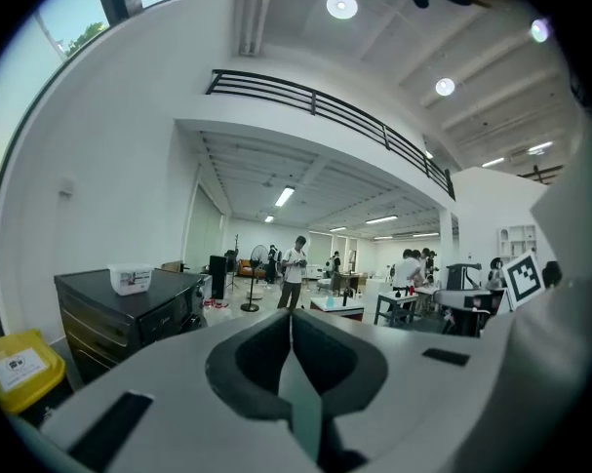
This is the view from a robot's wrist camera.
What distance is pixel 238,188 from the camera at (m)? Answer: 3.65 m
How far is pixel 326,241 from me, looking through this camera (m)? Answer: 5.39 m
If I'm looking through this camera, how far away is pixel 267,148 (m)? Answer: 2.11 m
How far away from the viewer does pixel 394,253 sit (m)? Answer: 5.05 m
